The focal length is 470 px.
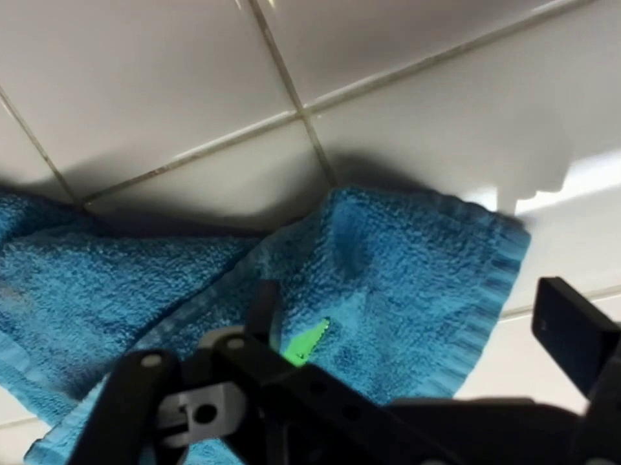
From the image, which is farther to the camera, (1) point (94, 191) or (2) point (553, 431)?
(1) point (94, 191)

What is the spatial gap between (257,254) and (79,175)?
8.8 cm

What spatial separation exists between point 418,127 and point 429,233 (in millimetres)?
39

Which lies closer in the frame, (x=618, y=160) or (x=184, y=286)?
(x=618, y=160)

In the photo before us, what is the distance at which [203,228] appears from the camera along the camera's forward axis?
8.31 inches

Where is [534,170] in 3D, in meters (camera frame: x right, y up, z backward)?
(0.083, 0.023, -0.174)

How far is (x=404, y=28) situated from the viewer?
15.9cm

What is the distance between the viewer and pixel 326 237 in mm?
174

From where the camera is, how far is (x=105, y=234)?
21.7 cm

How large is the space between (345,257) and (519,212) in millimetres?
70

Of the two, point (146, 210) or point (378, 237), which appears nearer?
point (378, 237)

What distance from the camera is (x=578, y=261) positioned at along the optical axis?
188 millimetres

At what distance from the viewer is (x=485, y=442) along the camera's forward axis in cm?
8.4

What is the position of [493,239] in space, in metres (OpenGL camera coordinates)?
(0.069, -0.003, -0.177)

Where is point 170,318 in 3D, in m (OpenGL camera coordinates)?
(-0.057, -0.035, -0.196)

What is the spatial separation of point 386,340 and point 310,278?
0.153ft

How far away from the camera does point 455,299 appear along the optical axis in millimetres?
183

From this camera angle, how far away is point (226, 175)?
0.646 ft

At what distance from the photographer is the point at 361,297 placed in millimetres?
180

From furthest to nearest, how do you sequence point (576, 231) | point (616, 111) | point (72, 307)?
point (72, 307) > point (576, 231) > point (616, 111)

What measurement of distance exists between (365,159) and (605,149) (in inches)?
3.35

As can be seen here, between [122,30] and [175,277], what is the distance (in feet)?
0.315

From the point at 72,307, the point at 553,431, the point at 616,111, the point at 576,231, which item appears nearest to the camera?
the point at 553,431
